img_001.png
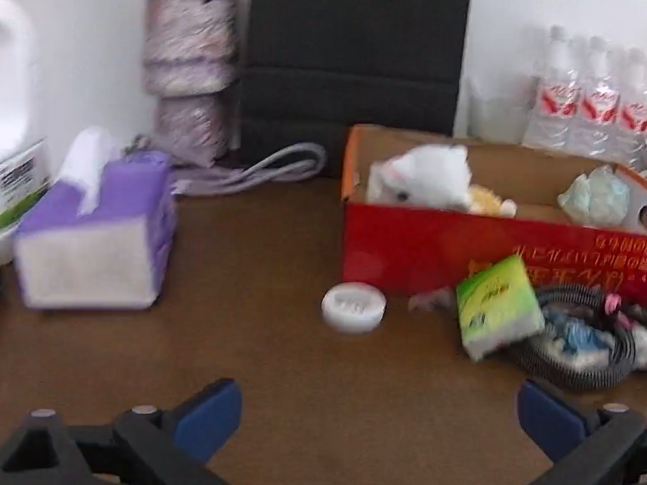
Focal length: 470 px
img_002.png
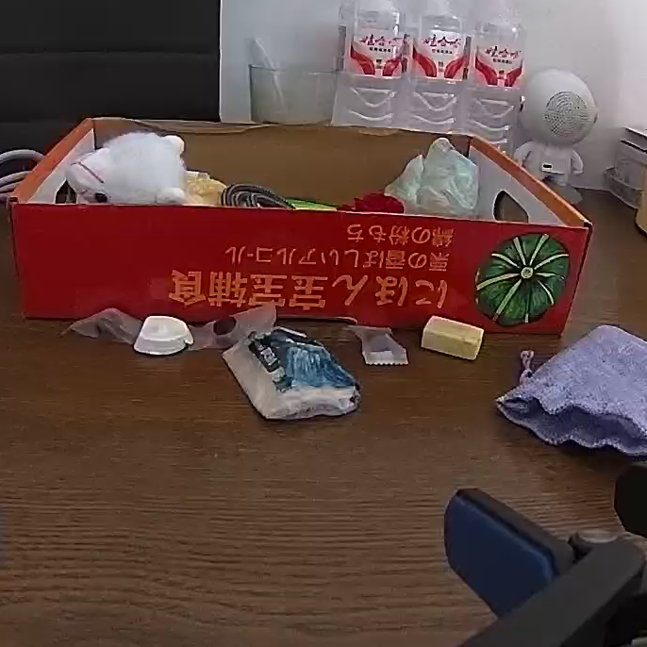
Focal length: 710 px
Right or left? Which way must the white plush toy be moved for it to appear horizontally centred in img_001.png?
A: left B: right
A: left
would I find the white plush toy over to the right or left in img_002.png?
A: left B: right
A: left
